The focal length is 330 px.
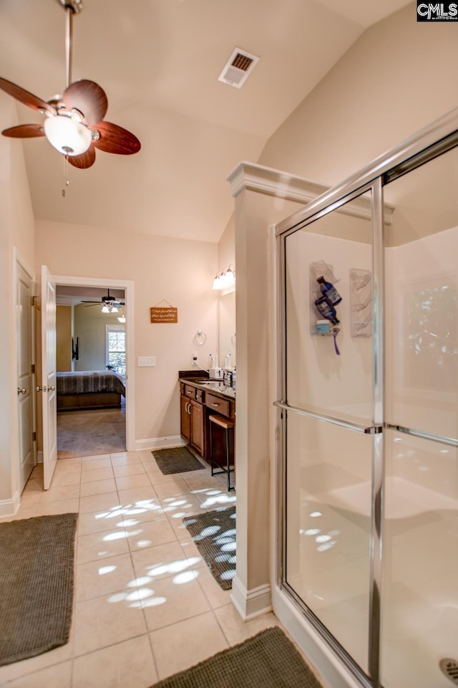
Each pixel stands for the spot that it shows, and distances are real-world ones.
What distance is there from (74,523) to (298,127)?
3693 mm

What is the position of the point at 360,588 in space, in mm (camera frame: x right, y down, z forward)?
(629, 1168, 1579)

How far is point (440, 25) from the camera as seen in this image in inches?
69.5

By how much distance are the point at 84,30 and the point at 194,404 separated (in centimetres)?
325

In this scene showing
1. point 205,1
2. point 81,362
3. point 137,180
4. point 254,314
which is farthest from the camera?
point 81,362

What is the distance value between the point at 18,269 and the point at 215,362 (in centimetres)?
255

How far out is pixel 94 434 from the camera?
4965 mm

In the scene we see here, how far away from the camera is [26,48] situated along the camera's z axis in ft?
7.51

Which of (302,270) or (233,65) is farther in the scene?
(233,65)

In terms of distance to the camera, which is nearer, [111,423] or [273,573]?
[273,573]

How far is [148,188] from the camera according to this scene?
3.66m

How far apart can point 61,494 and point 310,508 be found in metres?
2.31

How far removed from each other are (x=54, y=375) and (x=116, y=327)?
6.80 meters

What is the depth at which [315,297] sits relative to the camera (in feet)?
6.27

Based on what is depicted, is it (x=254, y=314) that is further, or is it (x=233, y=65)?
(x=233, y=65)

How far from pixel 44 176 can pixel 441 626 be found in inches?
177

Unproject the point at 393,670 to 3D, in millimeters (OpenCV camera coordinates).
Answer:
(653, 1297, 1311)

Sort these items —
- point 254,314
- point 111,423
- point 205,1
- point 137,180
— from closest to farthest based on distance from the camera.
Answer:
point 254,314 → point 205,1 → point 137,180 → point 111,423

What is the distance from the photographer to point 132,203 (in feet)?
12.5

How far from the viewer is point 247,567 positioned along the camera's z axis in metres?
1.66

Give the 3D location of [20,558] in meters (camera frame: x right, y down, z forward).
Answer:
(-1.33, 1.37, 2.10)

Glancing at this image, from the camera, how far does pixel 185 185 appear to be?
3686 millimetres

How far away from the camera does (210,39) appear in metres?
2.28
